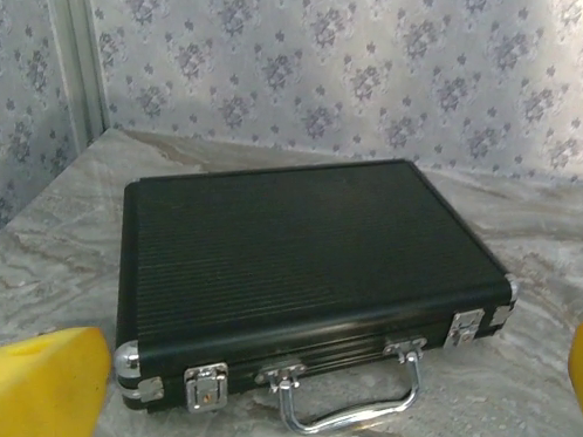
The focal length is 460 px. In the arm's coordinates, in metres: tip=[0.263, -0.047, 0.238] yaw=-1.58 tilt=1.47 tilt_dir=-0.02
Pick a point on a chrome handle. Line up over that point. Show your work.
Chrome handle: pixel (355, 416)
Where the gripper would land: below the picture
Error right in the picture ≈ 0.041 m
Error up in the picture ≈ 0.120 m
Picture right, in the arm's axes = (cos(yaw), sin(yaw)) = (cos(-1.58), sin(-1.58)) = (-0.009, -1.000)
Picture up, in the arm's axes = (-sin(yaw), cos(yaw)) = (1.000, -0.009)
Move = error right × picture right + error up × picture up = 0.041 × (-0.009, -1.000) + 0.120 × (1.000, -0.009) = (0.120, -0.042) m
Goal = tip + move = (0.263, -0.047) + (0.120, -0.042) = (0.383, -0.089) m
Length of the move = √(0.120² + (-0.042)²) = 0.127 m
Lined up before moving (within 0.02 m)? 0.127 ≥ 0.02, so no
